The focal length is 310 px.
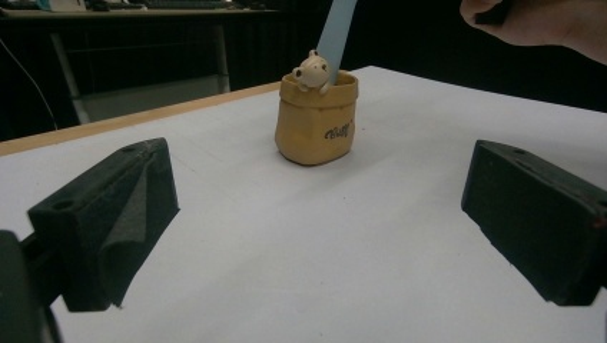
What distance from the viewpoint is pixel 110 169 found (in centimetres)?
7.1

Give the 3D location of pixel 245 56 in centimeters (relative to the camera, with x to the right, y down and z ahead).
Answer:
(-40.7, -80.4, 214.9)

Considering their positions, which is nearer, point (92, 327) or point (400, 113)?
point (92, 327)

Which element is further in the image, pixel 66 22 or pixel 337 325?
pixel 66 22

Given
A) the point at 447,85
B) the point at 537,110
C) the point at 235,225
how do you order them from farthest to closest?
1. the point at 447,85
2. the point at 537,110
3. the point at 235,225

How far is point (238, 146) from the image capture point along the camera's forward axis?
13.60 inches

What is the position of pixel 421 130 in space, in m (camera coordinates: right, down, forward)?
(0.151, -0.054, 0.400)

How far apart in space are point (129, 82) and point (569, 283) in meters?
1.859

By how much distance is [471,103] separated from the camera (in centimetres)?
50.4

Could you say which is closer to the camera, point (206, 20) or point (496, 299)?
point (496, 299)

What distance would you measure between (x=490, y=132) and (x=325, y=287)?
341 mm

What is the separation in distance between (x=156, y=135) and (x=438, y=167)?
319 millimetres

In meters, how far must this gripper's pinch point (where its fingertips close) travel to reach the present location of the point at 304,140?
0.189

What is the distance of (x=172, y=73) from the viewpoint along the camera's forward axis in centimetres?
169.7

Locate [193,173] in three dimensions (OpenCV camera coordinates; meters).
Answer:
(-0.104, 0.001, 0.293)

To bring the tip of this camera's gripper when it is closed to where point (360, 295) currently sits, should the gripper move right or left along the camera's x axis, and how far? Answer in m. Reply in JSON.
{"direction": "right", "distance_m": 0.028}

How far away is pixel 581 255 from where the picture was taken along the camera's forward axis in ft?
0.198

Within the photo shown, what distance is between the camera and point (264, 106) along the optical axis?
0.466 meters

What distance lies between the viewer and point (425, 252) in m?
0.212

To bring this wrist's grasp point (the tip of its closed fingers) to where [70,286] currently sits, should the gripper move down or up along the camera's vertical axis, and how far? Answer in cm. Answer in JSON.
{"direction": "down", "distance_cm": 2.7}

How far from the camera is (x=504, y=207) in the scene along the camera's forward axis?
0.078 meters

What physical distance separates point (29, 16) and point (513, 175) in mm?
1172

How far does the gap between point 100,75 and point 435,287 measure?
1.774 metres

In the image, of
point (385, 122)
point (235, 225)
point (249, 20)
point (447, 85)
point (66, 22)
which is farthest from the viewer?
point (249, 20)

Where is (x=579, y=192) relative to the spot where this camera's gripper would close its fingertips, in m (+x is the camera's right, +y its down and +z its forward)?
(0.052, 0.009, -0.044)

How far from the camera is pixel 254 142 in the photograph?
0.356 metres

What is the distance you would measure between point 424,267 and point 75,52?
5.542ft
